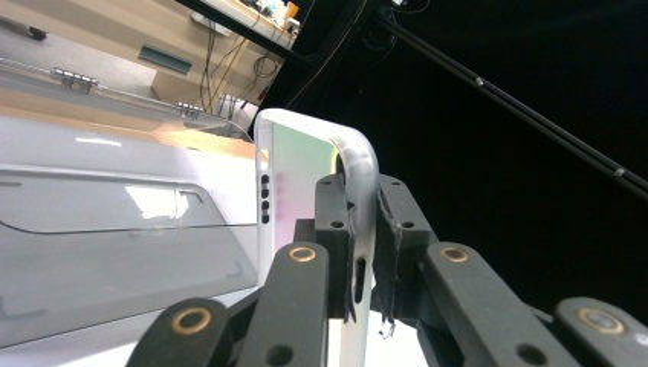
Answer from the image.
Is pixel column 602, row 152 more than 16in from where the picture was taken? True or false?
True
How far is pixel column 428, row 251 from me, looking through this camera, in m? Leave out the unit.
0.070
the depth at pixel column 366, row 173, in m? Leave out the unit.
0.091
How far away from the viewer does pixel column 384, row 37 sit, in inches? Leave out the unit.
55.4
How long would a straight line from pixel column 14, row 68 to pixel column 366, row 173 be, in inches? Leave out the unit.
11.7
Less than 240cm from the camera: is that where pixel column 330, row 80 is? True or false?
True
